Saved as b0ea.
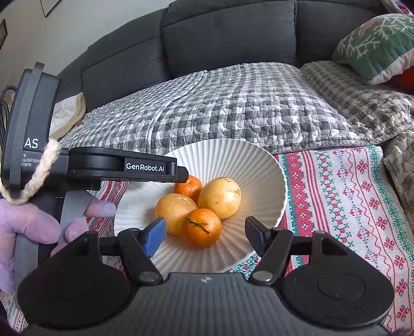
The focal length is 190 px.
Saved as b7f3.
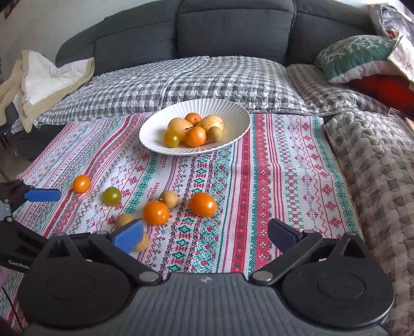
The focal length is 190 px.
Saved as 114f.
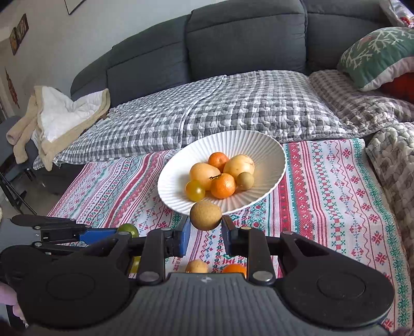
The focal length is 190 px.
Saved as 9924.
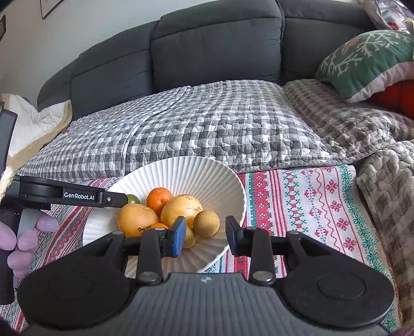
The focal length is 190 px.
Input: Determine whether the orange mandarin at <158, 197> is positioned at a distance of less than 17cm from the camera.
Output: no
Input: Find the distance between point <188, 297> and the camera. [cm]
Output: Somewhere near 4.7cm.
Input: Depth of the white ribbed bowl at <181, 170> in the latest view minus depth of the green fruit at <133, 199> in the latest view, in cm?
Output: Around 5.3cm, I think.
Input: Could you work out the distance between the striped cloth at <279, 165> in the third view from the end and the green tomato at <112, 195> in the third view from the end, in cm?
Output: I get 25.2cm.
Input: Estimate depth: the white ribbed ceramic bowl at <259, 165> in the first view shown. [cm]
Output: Depth: 22.6cm.
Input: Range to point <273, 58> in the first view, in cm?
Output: About 57.5cm.
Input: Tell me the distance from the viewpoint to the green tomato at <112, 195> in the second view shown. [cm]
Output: 25.8cm.
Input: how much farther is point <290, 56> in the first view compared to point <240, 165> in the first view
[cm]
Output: 31.2cm, approximately.
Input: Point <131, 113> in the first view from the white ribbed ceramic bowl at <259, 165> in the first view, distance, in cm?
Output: Around 37.5cm, point to point.
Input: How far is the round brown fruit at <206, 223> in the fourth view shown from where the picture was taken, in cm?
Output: The camera is 18.3cm from the round brown fruit at <206, 223> in the fourth view shown.
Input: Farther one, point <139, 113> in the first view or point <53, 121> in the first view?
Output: Point <53, 121> in the first view is the farther one.
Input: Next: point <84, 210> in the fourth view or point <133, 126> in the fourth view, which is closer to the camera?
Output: Point <84, 210> in the fourth view, by the look of it.
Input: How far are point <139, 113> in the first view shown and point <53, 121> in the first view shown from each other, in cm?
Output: About 96.0cm apart.
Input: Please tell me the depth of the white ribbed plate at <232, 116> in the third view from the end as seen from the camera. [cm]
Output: Maybe 36.4cm.
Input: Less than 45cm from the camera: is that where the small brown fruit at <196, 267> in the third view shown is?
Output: yes
